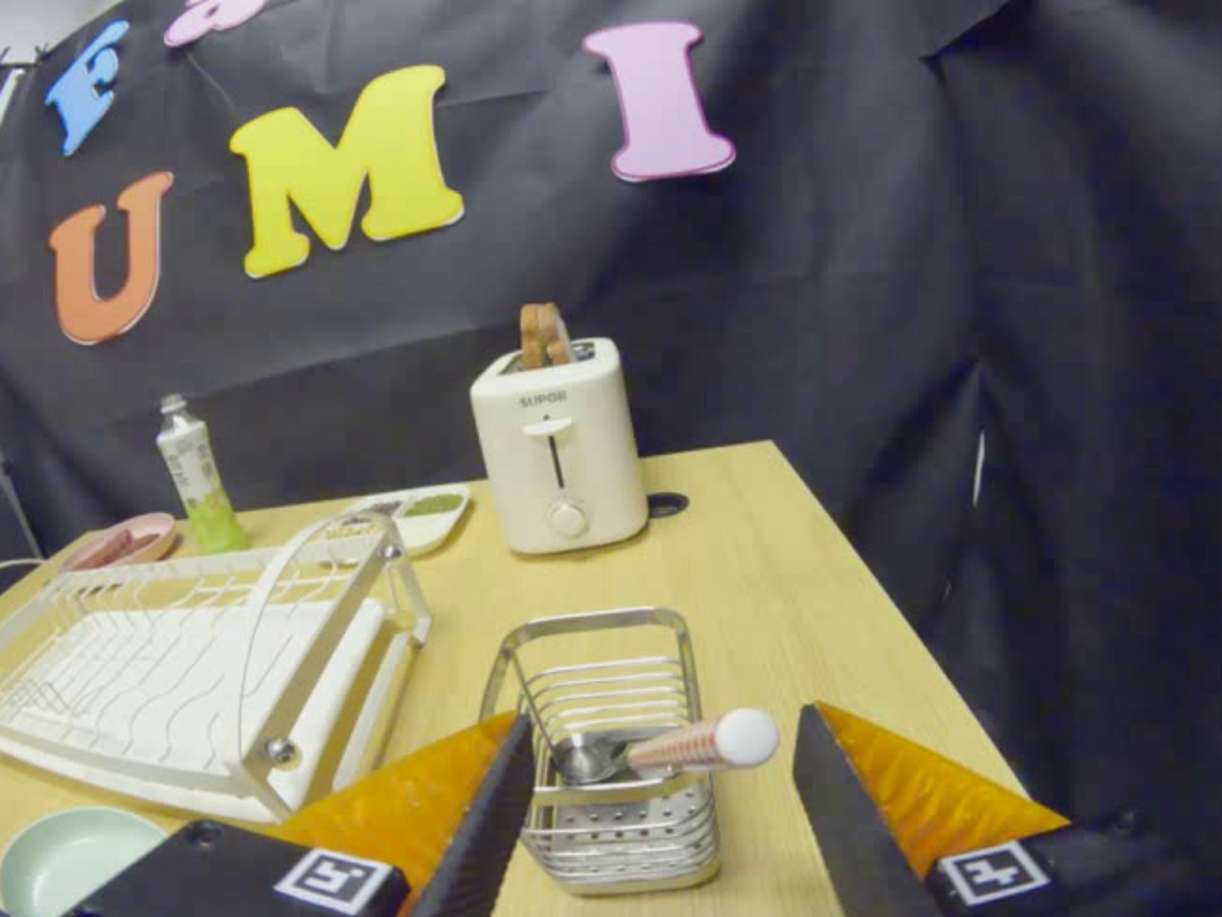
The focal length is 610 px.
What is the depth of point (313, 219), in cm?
67.9
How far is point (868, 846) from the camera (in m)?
0.09
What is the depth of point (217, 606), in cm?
42.5
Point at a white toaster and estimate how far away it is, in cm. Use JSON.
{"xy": [561, 446], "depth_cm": 45.0}
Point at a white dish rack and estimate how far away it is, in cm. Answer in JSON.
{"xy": [185, 665], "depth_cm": 32.8}
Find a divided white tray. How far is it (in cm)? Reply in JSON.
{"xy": [410, 516], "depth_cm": 60.9}
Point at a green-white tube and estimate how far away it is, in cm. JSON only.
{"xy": [198, 476], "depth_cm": 52.3}
